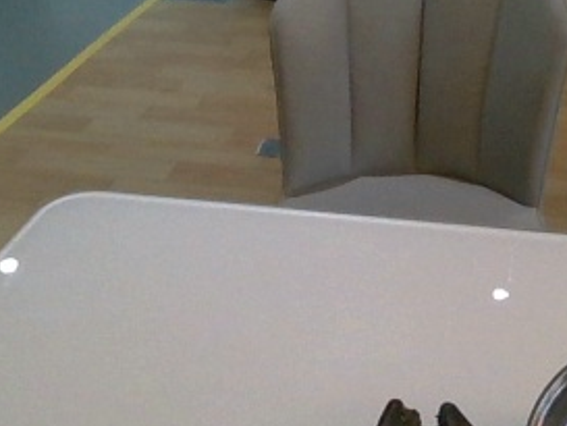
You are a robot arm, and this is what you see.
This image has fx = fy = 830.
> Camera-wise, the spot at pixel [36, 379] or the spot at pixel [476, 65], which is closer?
The spot at pixel [36, 379]
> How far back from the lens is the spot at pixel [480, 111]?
4.6 feet
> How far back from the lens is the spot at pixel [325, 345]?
2.1 feet
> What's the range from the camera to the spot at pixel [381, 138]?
4.9 feet
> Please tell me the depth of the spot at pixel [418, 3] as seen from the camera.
4.5 feet
